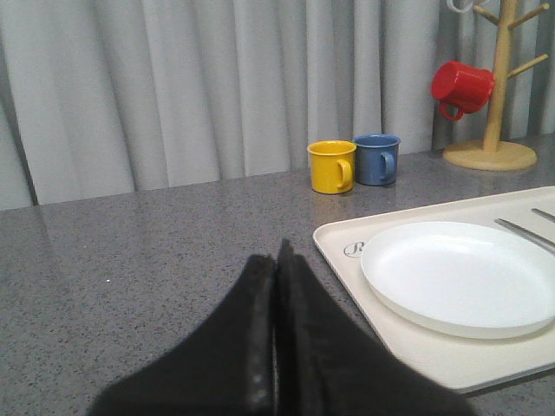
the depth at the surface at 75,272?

about 498 mm

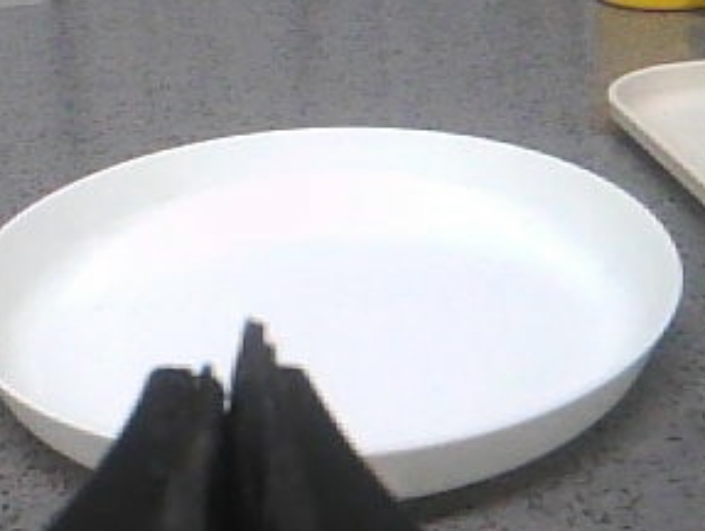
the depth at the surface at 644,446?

about 274 mm

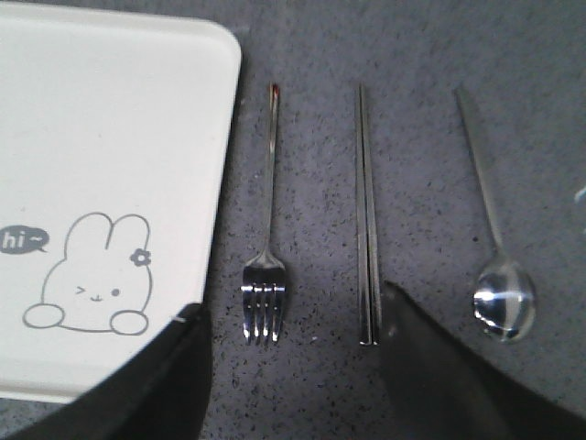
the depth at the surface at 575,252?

about 286 mm

